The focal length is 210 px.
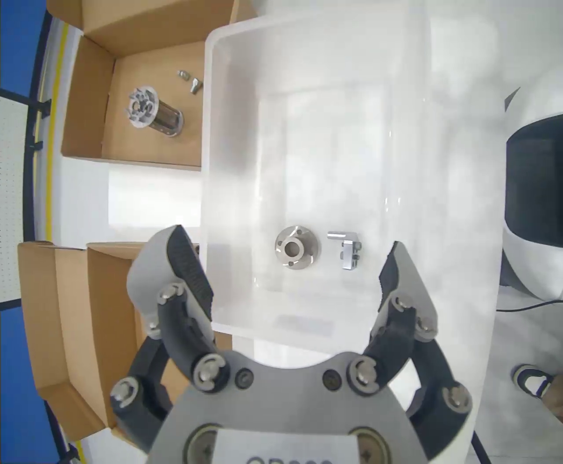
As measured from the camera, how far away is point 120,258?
353 millimetres

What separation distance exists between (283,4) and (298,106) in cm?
15.0

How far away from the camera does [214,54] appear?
209 mm

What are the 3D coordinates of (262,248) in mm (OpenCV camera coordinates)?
(-21, 18, 283)

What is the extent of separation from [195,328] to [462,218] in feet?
0.88

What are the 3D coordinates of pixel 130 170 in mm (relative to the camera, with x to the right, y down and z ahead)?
(-252, -109, 348)

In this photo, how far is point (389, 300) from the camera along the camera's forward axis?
84 mm

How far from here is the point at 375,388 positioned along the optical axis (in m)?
0.06

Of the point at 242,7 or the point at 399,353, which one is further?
the point at 242,7

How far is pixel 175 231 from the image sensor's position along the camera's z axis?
0.10 metres

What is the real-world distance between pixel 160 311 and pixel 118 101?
1.509 ft

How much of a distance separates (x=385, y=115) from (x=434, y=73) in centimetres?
6.7

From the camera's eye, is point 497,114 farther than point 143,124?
No

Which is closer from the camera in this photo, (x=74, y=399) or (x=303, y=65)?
(x=303, y=65)

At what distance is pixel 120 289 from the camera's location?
0.35 m

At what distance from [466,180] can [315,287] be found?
0.20 meters

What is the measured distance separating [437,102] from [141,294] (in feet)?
1.03

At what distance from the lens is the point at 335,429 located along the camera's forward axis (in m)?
0.05

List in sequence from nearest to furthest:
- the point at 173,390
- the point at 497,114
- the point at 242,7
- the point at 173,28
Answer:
the point at 497,114 < the point at 242,7 < the point at 173,28 < the point at 173,390

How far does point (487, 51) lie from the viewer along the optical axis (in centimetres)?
19.5

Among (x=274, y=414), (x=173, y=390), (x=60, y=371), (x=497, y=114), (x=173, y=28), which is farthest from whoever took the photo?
(x=60, y=371)

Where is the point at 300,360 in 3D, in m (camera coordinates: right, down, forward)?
(0.029, 0.165, 0.272)

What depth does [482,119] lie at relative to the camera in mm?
202
